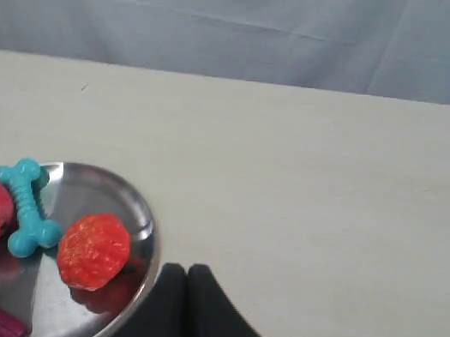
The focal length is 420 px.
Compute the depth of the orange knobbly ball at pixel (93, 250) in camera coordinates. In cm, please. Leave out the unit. 41.2
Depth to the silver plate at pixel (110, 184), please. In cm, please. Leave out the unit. 53.1
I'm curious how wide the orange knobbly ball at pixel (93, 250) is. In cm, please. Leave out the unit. 8.1
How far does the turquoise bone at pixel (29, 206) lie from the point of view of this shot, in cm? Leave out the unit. 49.8
